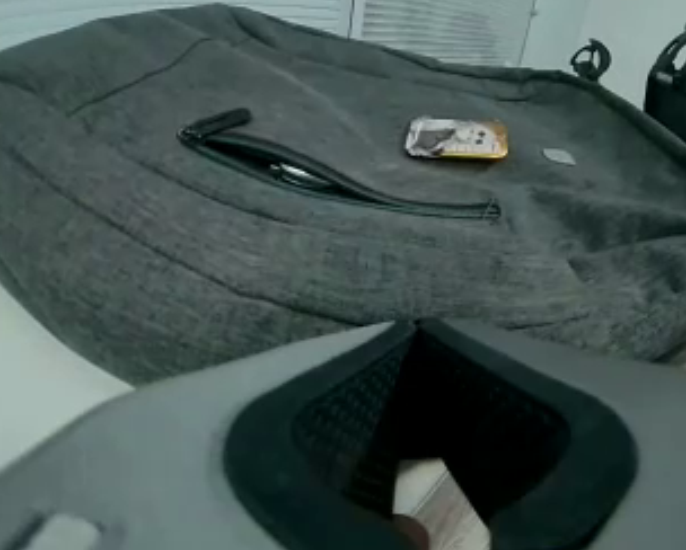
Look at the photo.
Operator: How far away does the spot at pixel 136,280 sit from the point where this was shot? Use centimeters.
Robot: 9.8 centimeters
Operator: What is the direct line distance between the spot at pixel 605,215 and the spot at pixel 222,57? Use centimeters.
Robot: 26.1 centimeters
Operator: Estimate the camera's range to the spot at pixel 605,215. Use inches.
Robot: 5.5 inches
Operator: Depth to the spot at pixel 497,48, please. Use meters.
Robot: 1.044 meters
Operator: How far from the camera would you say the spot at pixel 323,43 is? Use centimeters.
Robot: 28.1 centimeters
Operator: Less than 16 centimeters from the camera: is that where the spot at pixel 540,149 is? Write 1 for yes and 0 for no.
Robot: 0
